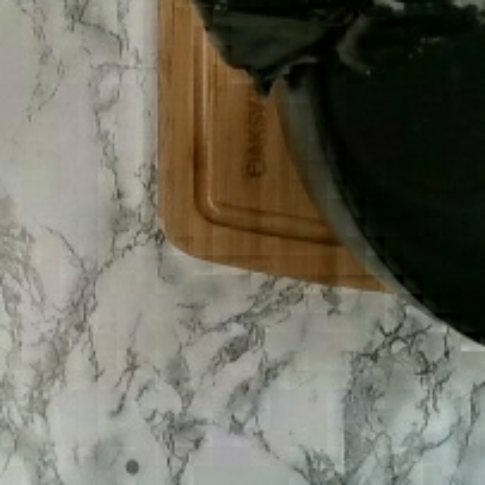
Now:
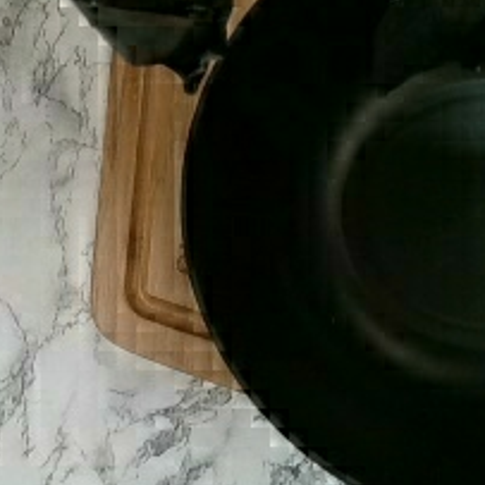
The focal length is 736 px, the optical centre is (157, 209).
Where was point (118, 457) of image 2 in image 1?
[193, 368]
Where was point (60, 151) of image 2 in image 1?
[102, 76]
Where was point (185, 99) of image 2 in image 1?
hidden
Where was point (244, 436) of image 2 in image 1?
[320, 330]
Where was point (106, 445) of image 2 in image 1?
[179, 358]
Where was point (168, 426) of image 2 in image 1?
[242, 331]
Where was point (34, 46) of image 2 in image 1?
out of view
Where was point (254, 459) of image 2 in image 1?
[332, 351]
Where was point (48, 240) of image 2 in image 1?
[98, 165]
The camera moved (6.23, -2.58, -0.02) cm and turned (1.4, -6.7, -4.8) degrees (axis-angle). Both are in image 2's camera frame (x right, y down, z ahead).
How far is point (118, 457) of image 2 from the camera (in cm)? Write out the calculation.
Same point in image 1: (193, 368)
Lens distortion: small
Corrected for the turn = (193, 368) rotated by (-1.4, 6.7, 4.8) degrees = (266, 395)
Disparity in x = 266 - 118 = 148 px
Pixels from centre = 266 - 157 = 109 px
Depth = (focal length × move right - pixels from centre × move ahead) / disparity = (736 × 6.23 - 109 × (-0.02)) / 148 = (4585.28 - (-2.18)) / 148 = 4587.46 / 148 = 31.0 cm
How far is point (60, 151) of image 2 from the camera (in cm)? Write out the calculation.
Same point in image 1: (102, 76)
Lens distortion: small
Corrected for the turn = (102, 76) rotated by (-1.4, 6.7, 4.8) degrees = (199, 94)
Disparity in x = 199 - 60 = 139 px
Pixels from centre = 199 - 157 = 42 px
Depth = (focal length × move right - pixels from centre × move ahead) / disparity = (736 × 6.23 - 42 × (-0.02)) / 139 = (4585.28 - (-0.84)) / 139 = 4586.12 / 139 = 33.0 cm
